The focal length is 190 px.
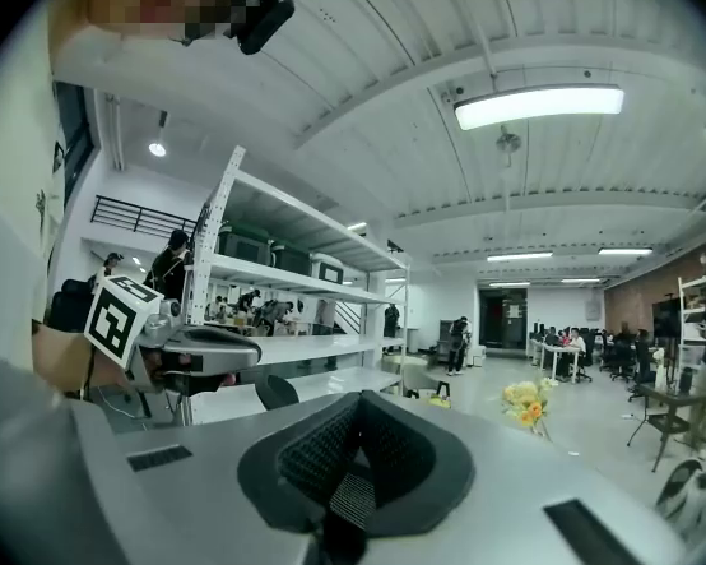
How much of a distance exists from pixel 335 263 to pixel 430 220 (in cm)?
196.5

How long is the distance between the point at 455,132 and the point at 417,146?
39.4 centimetres

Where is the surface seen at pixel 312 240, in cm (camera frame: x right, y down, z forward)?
(-34.0, -35.8, 161.3)

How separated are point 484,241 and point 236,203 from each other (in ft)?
13.395

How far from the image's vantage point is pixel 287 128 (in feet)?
5.099

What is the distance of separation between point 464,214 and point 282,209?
7.951ft

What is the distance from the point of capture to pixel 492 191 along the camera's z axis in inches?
80.54

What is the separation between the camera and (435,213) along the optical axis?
2695 mm

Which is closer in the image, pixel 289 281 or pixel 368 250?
pixel 289 281

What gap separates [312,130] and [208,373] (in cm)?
197.8

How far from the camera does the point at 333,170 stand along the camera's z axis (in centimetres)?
214.4

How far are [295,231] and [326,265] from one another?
1.234 ft

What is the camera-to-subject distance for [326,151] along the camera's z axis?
1838mm

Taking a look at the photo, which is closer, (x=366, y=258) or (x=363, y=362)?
(x=366, y=258)

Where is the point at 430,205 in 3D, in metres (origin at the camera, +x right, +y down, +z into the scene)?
(1.126, -1.147, 2.649)

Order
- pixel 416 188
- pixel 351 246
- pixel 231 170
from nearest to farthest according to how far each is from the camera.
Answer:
pixel 231 170
pixel 351 246
pixel 416 188

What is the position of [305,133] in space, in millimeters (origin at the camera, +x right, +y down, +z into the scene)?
(-457, -1412, 1576)

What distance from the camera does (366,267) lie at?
2.318 meters

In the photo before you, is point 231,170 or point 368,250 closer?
point 231,170

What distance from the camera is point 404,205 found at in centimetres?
274.2

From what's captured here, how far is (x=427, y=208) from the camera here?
8.926 ft

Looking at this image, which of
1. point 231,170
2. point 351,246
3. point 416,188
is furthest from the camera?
point 416,188

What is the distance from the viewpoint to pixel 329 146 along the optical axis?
1.770 m
